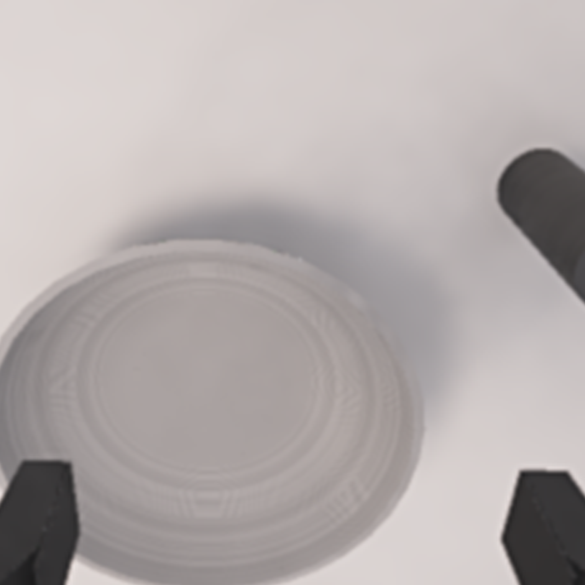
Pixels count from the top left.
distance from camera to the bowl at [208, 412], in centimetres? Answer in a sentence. The range from the camera to the bowl at [208, 412] is 24.4 centimetres.
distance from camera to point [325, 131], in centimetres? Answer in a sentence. The range from the camera to point [325, 131] is 20.8 centimetres.
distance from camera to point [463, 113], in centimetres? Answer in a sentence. The range from the camera to point [463, 113] is 20.9 centimetres.
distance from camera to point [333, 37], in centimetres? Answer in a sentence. The range from the camera to point [333, 37] is 19.7 centimetres.
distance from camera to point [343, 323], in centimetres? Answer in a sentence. The range from the camera to point [343, 323] is 21.7 centimetres.
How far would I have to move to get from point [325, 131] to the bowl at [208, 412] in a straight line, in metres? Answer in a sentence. From point [325, 131] to the bowl at [208, 412] it is 0.100 metres.
